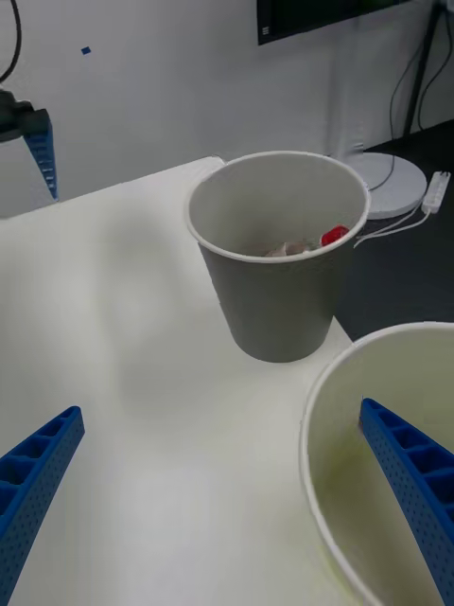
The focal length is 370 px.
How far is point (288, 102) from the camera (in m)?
1.852
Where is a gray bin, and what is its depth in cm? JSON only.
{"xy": [236, 213], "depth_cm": 52.8}
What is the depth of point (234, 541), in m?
0.409
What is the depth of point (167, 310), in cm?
64.6
